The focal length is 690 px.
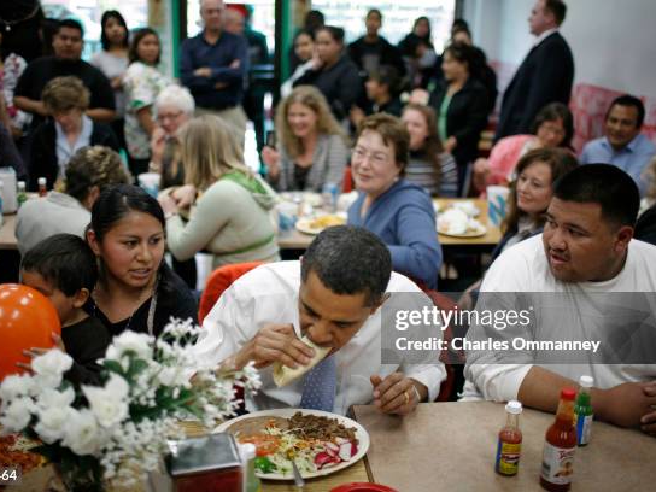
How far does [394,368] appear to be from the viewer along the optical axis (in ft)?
7.26

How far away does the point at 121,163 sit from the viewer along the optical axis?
3352 millimetres

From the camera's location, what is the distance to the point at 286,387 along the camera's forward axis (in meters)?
2.11

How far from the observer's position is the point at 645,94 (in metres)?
5.47

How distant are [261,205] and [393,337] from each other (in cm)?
154

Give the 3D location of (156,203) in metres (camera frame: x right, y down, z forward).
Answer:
(-0.62, -0.16, 2.48)

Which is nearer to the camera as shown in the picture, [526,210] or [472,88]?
[526,210]

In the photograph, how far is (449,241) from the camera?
4054mm

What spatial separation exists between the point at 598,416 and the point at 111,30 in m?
6.01

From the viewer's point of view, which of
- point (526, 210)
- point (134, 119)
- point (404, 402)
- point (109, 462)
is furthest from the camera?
point (134, 119)

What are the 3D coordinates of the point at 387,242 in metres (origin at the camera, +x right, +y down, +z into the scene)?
(0.29, -0.01, 3.40)

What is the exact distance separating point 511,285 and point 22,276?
160cm

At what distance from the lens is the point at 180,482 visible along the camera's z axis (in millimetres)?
1303

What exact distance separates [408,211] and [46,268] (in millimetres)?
1749

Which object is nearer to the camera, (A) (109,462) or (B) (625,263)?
(A) (109,462)

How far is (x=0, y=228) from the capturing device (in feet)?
12.5

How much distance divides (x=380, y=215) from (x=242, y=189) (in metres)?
0.71

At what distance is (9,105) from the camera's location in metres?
6.16

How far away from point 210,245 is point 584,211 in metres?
2.04

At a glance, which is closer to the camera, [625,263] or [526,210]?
[625,263]

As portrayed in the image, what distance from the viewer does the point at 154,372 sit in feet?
4.06

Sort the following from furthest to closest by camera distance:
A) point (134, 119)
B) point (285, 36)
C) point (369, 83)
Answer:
1. point (285, 36)
2. point (369, 83)
3. point (134, 119)

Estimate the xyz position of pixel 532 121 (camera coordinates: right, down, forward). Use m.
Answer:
(1.74, -1.06, 5.89)
